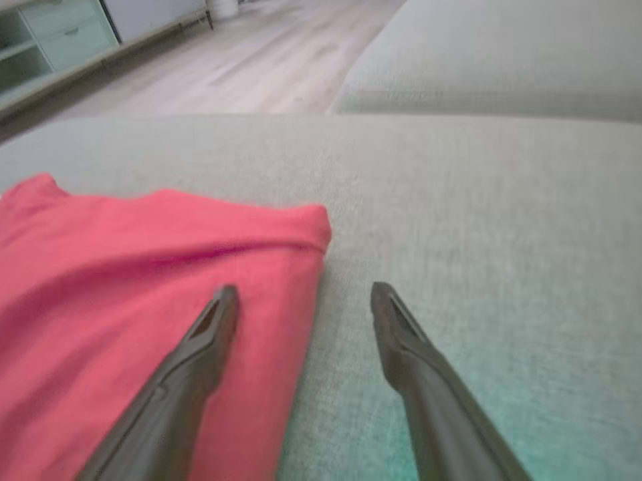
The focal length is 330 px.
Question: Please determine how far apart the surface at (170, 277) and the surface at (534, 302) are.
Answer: 13.4 cm

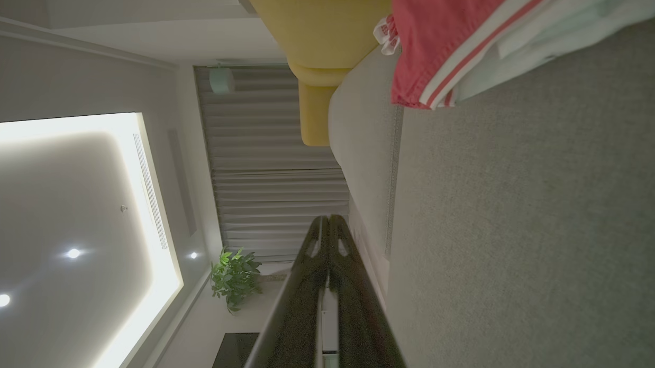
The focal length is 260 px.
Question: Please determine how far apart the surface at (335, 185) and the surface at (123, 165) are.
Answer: 254.9 cm

